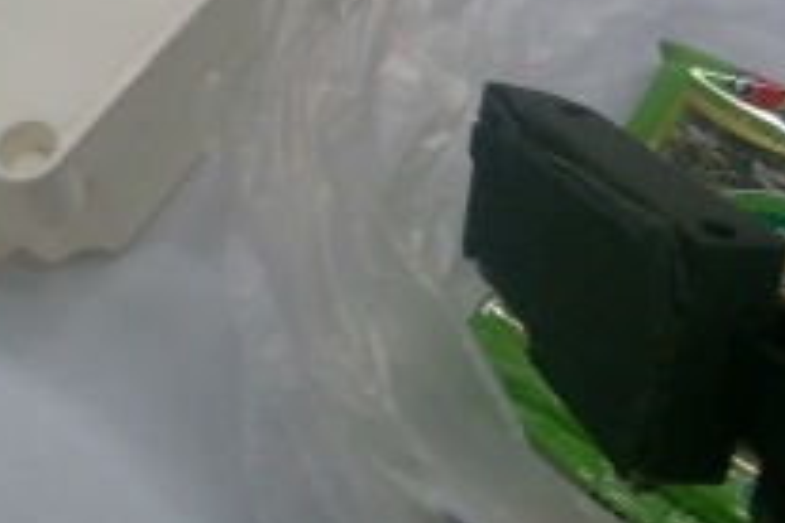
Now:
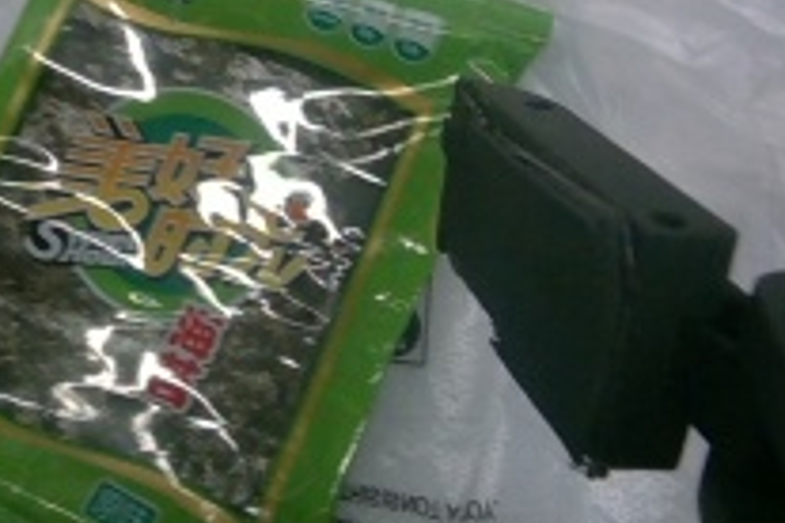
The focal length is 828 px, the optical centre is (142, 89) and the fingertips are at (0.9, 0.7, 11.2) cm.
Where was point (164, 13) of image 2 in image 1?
[770, 137]
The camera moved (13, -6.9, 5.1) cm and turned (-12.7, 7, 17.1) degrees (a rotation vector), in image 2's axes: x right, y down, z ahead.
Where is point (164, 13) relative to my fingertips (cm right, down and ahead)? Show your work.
In image 1: (770, 137)
Lens distortion: small
Without the rotation = (770, 137) rotated by (12.7, -7, -17.1) degrees = (604, -207)
Shift in x = 604 − 164 = 440 px
Pixels from centre = 604 − 142 = 462 px
Depth = (focal length × move right − pixels from centre × move ahead) ÷ shift = (828 × 13 − 462 × 5.1) ÷ 440 = (10764 − 2356.2) ÷ 440 = 8407.8 ÷ 440 = 19.1 cm
Right of the camera = (x − centre x) × depth ÷ focal length = (164 − 142) × 19.1 ÷ 828 = 0.5 cm
Down from the camera = (y − centre y) × depth ÷ focal length = (13 − 89) × 19.1 ÷ 828 = -1.8 cm
From the fingertips = (right, down, depth) − fingertips = (0.5, -1.8, 19.1) − (0.9, 0.7, 11.2) = (-0.4, -2.5, 7.9) cm
If I closed now, would that point be between the fingertips? no
